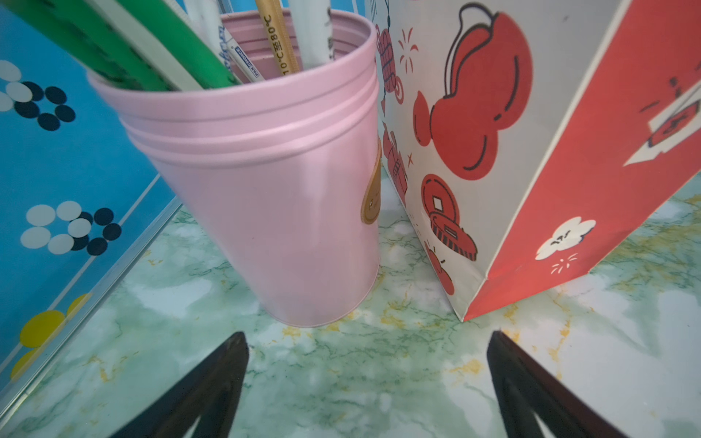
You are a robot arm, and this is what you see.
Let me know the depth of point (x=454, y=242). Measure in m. 0.146
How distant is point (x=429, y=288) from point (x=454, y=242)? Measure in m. 0.059
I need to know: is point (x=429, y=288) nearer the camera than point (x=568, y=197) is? No.
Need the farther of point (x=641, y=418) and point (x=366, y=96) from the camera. point (x=641, y=418)
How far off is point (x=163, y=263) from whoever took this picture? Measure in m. 0.218
